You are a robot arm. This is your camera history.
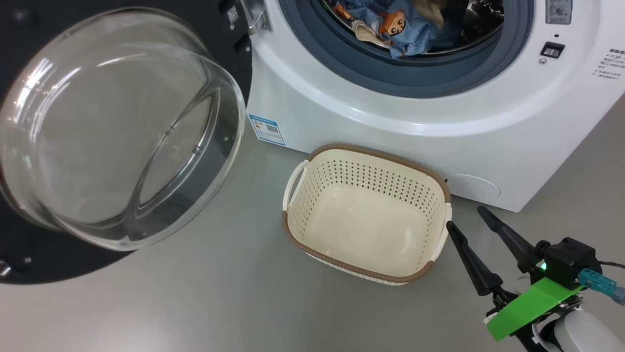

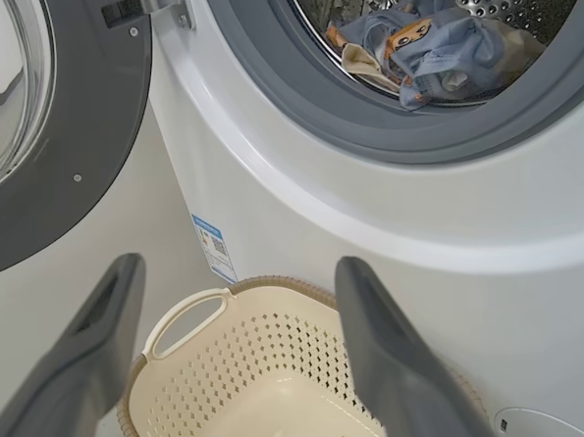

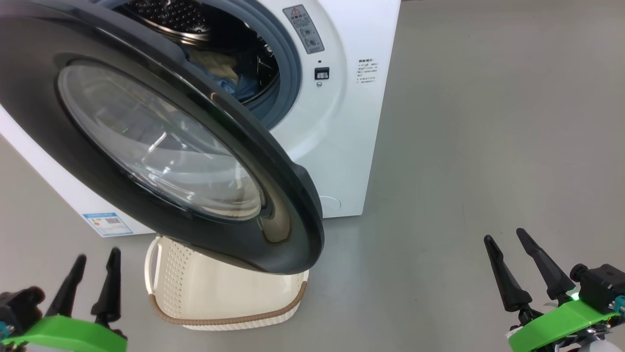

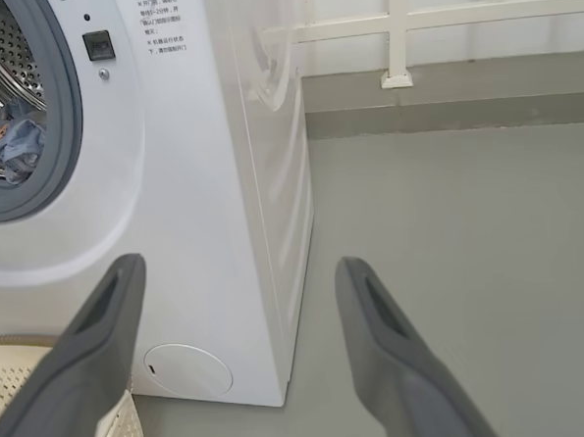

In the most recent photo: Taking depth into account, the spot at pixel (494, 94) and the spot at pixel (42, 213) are 891 mm apart.
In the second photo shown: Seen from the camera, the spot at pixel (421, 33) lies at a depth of 372 mm.
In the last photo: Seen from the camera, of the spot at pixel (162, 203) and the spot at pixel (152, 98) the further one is the spot at pixel (162, 203).
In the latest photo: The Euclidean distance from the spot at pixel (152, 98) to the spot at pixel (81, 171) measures 122 mm.
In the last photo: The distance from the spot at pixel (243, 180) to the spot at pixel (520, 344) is 419 mm.
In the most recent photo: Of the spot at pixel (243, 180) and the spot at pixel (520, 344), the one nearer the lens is the spot at pixel (243, 180).
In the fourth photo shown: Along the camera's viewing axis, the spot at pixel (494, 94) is 1002 mm out.
